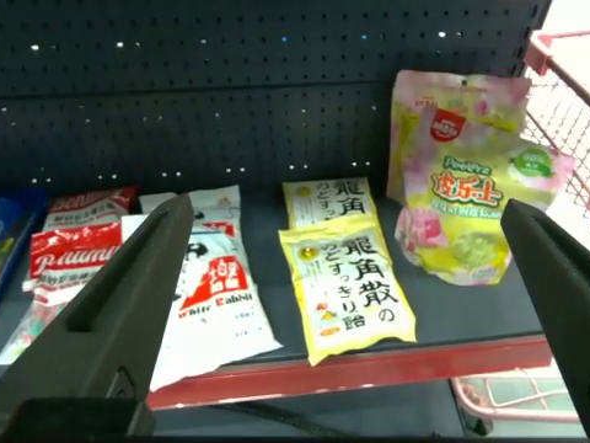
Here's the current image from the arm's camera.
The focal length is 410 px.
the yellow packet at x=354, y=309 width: 0.119 m
